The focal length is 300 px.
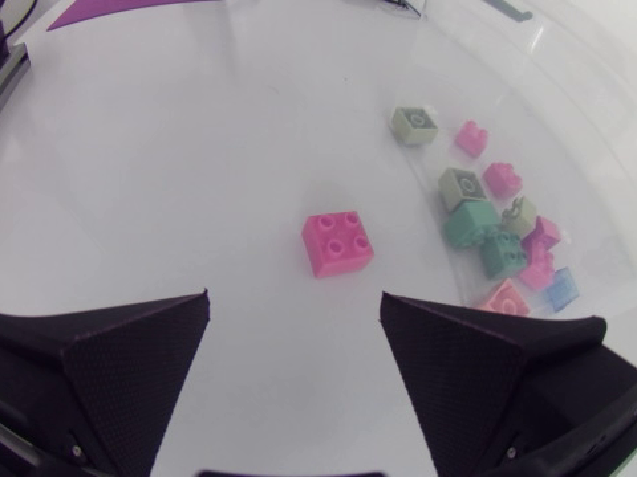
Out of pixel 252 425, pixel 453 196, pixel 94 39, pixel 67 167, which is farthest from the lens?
pixel 94 39

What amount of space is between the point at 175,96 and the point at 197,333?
0.746ft

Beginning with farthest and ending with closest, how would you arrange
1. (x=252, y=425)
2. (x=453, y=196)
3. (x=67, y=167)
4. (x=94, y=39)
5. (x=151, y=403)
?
(x=94, y=39), (x=453, y=196), (x=67, y=167), (x=252, y=425), (x=151, y=403)

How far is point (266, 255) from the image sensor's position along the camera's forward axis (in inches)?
6.85

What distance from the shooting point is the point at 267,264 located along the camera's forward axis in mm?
171

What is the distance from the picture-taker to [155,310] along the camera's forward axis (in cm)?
6.7

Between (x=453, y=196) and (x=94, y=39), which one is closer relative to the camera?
(x=453, y=196)

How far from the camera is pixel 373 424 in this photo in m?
0.138

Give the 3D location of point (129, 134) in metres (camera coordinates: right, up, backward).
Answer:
(-0.148, 0.081, -0.193)

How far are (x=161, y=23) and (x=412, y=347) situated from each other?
19.13 inches

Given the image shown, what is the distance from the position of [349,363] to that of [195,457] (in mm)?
95

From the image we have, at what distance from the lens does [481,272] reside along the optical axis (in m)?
0.209

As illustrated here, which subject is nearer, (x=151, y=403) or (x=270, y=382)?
(x=151, y=403)

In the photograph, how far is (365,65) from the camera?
0.343m

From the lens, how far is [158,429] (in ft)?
0.200

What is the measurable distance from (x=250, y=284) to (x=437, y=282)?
0.403ft

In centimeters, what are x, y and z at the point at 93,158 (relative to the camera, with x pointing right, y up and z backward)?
(-16.8, 5.9, -17.4)

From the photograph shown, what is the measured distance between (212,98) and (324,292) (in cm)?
19.4

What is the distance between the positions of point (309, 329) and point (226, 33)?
1.228 ft

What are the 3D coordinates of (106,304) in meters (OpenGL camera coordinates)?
(-0.114, -0.038, -0.132)

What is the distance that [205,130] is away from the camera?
214 millimetres

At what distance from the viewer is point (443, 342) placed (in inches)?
2.70

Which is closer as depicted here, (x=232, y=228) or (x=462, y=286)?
(x=232, y=228)
